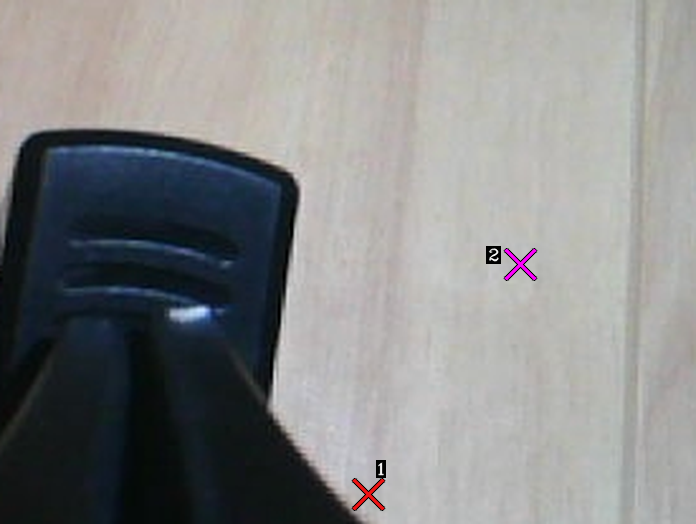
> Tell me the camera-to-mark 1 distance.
roughly 8.8 in
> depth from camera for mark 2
roughly 9.5 in
